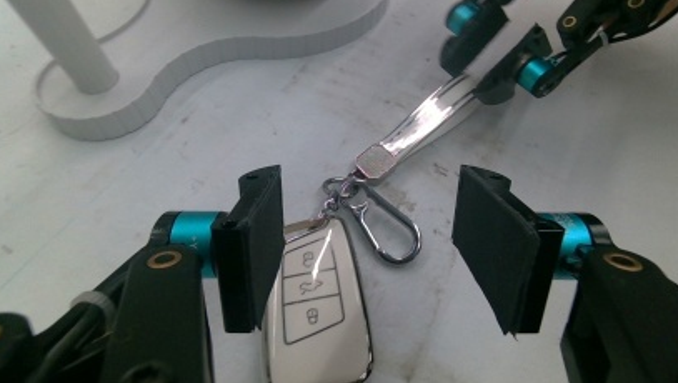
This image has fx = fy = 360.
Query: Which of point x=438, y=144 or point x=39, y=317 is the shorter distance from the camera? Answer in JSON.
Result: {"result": "point x=39, y=317"}
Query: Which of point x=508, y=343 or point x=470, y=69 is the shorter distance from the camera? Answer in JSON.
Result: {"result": "point x=508, y=343"}
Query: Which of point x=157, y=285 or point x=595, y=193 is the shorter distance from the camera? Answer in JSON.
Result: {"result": "point x=157, y=285"}
